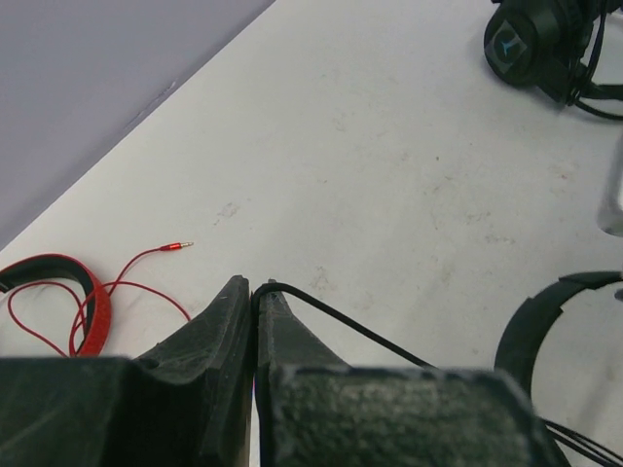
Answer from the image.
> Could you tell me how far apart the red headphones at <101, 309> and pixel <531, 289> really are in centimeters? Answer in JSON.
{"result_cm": 43.3}
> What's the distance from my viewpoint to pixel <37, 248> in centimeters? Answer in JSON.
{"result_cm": 49.7}
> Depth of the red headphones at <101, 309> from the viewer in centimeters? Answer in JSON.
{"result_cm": 42.1}
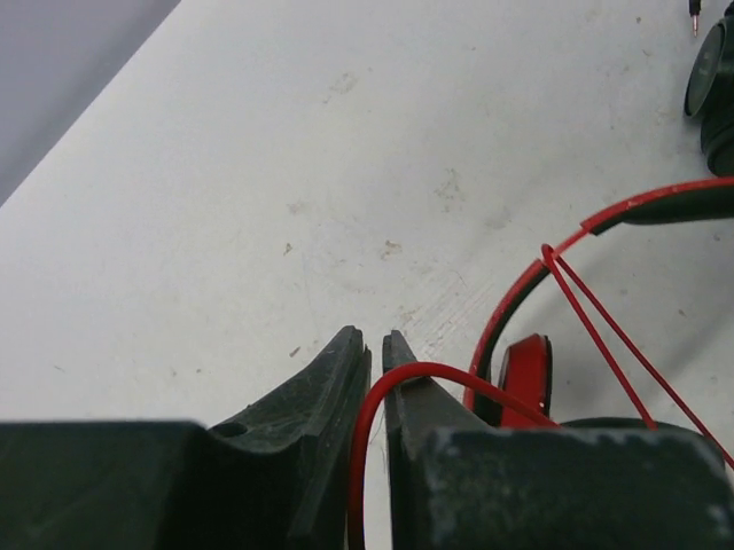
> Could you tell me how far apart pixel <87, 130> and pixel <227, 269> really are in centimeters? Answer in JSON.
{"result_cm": 23.2}
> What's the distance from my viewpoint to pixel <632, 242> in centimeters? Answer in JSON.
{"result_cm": 37.2}
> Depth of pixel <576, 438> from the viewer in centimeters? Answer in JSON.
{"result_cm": 3.3}
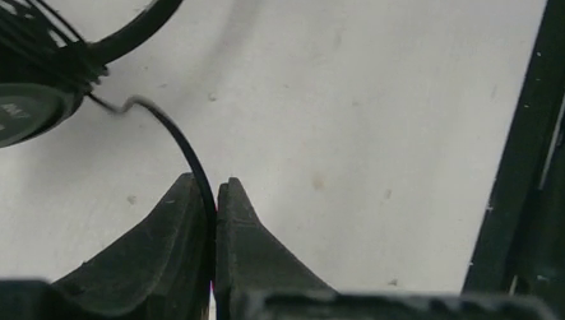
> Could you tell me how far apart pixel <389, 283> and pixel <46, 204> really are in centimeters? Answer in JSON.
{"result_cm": 20.1}
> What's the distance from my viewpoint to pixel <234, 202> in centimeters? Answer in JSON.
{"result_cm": 12.0}
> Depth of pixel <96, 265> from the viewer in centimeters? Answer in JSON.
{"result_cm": 8.5}
